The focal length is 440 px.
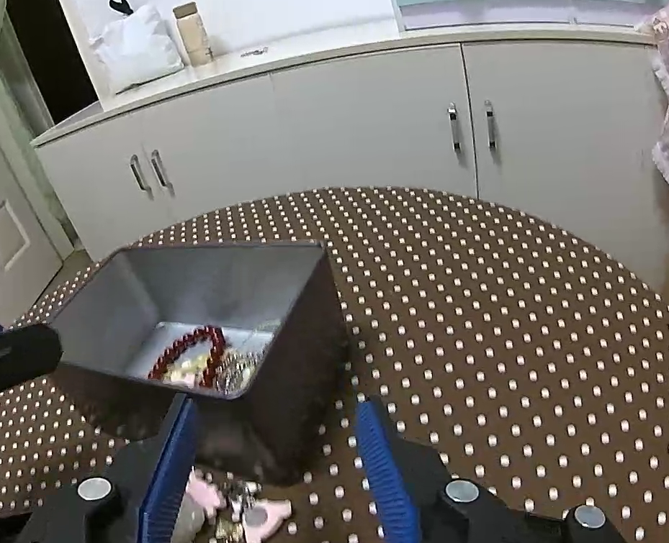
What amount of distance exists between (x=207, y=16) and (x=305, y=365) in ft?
4.326

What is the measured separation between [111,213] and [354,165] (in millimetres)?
689

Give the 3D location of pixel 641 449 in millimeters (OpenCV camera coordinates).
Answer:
(136, 72, 149)

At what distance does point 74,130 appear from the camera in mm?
970

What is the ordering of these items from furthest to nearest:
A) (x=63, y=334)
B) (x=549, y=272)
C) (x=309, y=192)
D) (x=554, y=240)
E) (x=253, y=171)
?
(x=253, y=171) > (x=309, y=192) > (x=554, y=240) > (x=549, y=272) > (x=63, y=334)

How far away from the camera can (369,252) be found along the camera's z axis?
1.014 feet

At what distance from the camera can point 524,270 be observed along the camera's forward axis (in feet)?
0.850

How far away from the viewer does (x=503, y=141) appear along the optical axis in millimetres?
792

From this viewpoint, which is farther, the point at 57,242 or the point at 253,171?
the point at 57,242

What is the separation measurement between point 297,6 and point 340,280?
1116 mm

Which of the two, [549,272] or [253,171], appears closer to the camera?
[549,272]

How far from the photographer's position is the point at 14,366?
11.1 centimetres

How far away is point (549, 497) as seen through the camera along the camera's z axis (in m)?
0.148

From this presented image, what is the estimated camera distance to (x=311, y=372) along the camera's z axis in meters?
0.187

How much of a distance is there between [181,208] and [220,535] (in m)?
0.995

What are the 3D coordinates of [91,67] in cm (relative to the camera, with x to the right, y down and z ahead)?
(-84.2, -75.5, 131.6)

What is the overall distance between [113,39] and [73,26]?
305 millimetres

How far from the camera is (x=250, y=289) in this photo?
0.239 metres

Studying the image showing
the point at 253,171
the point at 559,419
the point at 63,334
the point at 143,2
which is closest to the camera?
the point at 559,419

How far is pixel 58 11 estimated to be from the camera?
1474mm

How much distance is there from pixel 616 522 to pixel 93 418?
0.847 feet

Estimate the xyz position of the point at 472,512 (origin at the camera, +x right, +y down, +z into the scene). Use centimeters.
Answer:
(2.6, 4.2, 6.9)

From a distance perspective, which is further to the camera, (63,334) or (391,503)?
(63,334)
